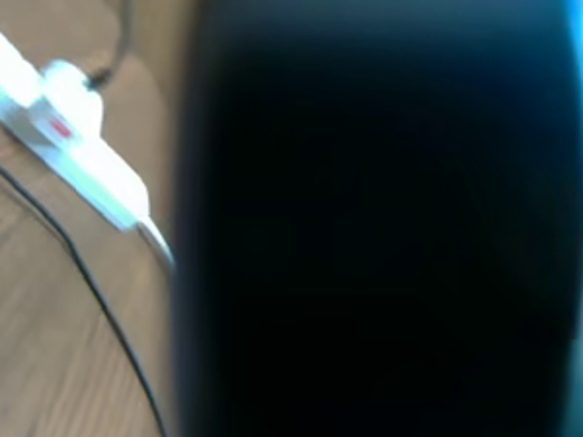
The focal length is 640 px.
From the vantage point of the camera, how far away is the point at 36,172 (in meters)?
0.497

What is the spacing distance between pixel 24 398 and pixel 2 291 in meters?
0.071

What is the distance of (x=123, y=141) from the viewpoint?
0.680 m

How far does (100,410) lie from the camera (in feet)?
1.416

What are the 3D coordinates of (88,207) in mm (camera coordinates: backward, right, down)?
(-548, -174, -9)

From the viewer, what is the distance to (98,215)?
557mm

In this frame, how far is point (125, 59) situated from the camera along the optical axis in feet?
2.637

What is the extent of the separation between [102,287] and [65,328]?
0.072m

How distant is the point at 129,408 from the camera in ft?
1.522

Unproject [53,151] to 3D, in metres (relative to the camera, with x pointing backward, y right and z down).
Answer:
(-0.507, -0.189, -0.053)

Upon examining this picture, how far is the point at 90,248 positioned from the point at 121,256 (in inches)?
1.69

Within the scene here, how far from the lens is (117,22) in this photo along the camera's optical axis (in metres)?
0.833

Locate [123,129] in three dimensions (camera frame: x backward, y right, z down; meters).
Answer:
(-0.695, -0.182, -0.095)

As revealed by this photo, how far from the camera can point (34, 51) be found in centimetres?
59.0

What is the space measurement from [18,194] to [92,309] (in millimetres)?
100

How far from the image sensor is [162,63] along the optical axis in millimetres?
859
